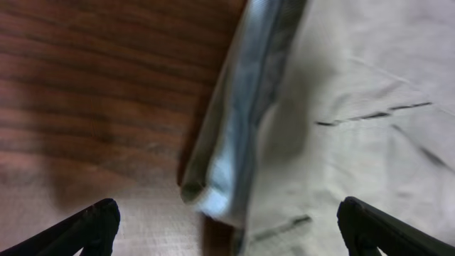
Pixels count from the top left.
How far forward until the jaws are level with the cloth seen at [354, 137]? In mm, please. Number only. 95
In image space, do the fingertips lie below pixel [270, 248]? No
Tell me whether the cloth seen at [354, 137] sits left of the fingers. No
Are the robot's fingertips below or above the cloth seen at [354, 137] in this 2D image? Below
